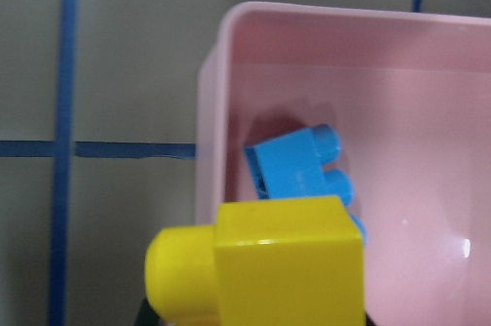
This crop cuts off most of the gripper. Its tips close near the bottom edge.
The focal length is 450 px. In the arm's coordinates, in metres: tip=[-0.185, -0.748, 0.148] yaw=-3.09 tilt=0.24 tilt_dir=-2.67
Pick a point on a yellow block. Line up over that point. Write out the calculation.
Yellow block: pixel (286, 299)
Spot straight below the gripper: (254, 315)
Gap right in the picture: about -0.003 m
Gap up in the picture: about 0.019 m
Picture right, in the arm's axes = (cos(yaw), sin(yaw)) = (cos(-3.09), sin(-3.09)) = (-0.999, -0.052)
Picture up, in the arm's axes = (-sin(yaw), cos(yaw)) = (0.052, -0.999)
Move = gap right * picture right + gap up * picture up = -0.003 * (-0.999, -0.052) + 0.019 * (0.052, -0.999) = (0.004, -0.019) m
New position = tip + move = (-0.185, -0.748) + (0.004, -0.019) = (-0.181, -0.767) m
Distance to move = sqrt(0.004^2 + (-0.019)^2) = 0.019 m
Already lined up (within 0.02 m)? 0.019 < 0.02, so yes
